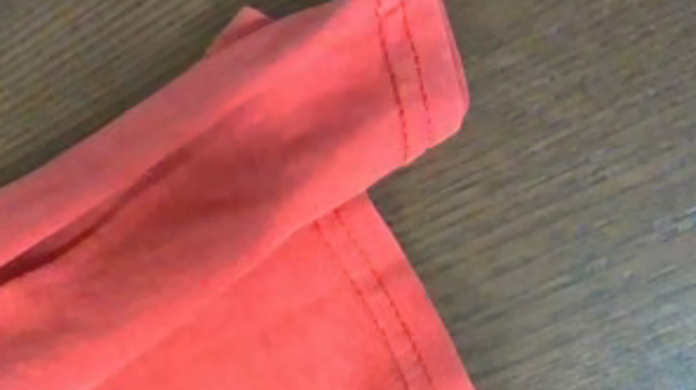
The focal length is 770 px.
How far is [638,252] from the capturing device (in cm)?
18.5

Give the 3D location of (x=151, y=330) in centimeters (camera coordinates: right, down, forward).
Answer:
(-5.1, 3.5, 19.2)

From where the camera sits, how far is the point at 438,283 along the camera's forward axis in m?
0.19

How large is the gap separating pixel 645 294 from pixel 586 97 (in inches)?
1.90

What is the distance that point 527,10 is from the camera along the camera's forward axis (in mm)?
186

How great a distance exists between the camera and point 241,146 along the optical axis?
0.19 meters

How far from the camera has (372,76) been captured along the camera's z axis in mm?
183

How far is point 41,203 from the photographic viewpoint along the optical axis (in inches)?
7.58

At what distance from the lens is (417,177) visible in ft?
0.62

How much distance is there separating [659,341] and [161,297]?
121mm

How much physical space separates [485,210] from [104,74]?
0.10 metres

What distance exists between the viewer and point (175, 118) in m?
0.19

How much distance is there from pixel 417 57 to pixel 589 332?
0.08 m

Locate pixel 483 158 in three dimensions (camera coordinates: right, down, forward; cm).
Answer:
(3.2, -0.8, 18.8)

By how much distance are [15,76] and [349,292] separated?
10.5 centimetres

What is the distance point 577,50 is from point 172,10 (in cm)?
9.8

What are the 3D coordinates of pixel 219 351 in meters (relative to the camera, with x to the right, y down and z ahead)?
(-0.033, 0.041, 0.194)

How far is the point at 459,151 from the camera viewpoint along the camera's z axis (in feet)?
0.62
